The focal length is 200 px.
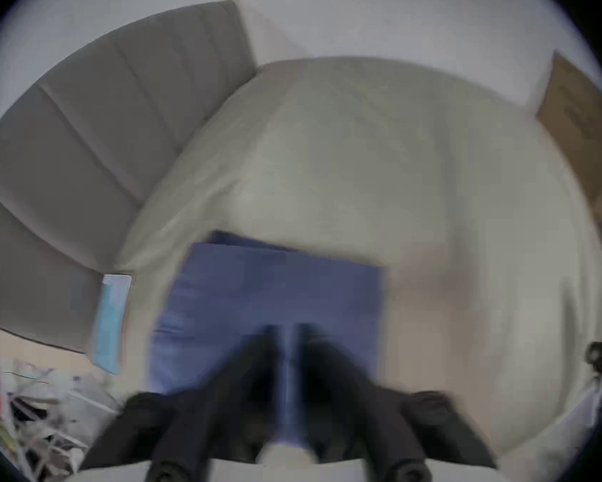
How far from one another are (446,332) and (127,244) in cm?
50.7

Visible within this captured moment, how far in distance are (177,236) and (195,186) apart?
10.3cm

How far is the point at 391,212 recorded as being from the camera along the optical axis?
250 mm

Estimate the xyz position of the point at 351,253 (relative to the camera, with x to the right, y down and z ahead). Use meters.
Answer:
(0.059, 0.015, 0.231)

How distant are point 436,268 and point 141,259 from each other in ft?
1.396

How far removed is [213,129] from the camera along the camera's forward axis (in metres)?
0.412

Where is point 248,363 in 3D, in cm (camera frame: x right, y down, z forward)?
(-2.1, 5.0, 7.0)

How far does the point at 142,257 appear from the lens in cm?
26.2

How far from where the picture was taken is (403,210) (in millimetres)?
250

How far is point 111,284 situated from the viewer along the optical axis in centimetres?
23.4

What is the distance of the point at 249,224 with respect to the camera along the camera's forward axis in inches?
10.40

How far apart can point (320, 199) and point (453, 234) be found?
0.192 metres

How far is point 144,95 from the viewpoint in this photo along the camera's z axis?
254 millimetres

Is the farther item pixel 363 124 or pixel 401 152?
pixel 363 124

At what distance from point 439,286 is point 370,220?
0.389 ft

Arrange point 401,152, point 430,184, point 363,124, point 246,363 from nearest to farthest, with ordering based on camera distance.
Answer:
point 246,363 → point 430,184 → point 401,152 → point 363,124

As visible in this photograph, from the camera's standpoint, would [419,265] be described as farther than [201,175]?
No

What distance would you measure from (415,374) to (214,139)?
1.737ft

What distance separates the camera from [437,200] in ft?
0.822

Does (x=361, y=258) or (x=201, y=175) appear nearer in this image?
(x=361, y=258)

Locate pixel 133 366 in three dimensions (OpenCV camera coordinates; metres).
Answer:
(-0.232, 0.178, 0.179)

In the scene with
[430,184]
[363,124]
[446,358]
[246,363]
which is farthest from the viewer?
[363,124]

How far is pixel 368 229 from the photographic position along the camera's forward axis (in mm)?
243
